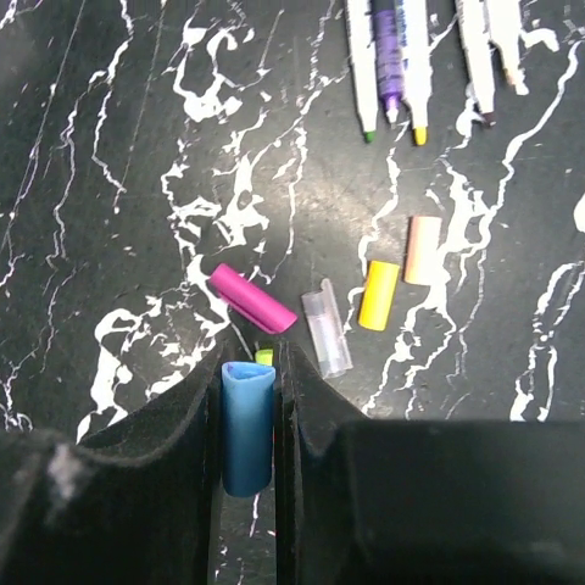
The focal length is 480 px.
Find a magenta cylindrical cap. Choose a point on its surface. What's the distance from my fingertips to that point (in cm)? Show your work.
Where the fingertips would meet: pixel (253, 351), depth: about 14.9 cm
Magenta cylindrical cap: pixel (252, 299), depth: about 21.2 cm
Forward = object depth - fingertip depth = 21.2 - 14.9 = 6.3 cm
Right of the fingertips: about -0.4 cm
Down from the fingertips: about -1.6 cm
Total distance = sqrt(forward^2 + right^2 + down^2) = sqrt(6.3^2 + (-0.4)^2 + (-1.6)^2) = 6.5 cm
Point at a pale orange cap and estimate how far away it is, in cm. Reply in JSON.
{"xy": [422, 250], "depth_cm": 21.4}
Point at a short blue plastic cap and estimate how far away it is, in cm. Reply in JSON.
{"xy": [249, 427], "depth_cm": 11.2}
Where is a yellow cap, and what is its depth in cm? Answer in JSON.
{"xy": [379, 295], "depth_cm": 21.6}
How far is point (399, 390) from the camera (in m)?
0.23
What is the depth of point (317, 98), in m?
0.21
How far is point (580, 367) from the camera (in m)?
0.23
